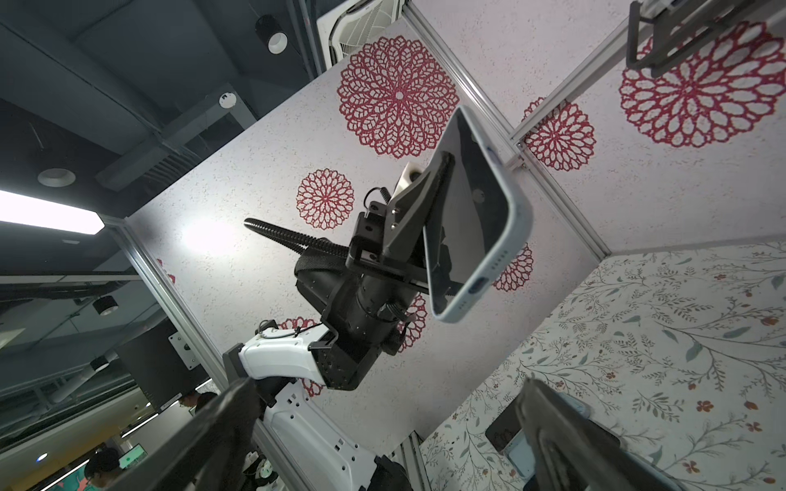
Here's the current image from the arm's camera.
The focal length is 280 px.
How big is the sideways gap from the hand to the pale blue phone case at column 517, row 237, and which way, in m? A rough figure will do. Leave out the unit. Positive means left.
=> -0.05
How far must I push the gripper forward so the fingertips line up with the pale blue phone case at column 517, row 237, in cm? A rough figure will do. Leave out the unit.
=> 3
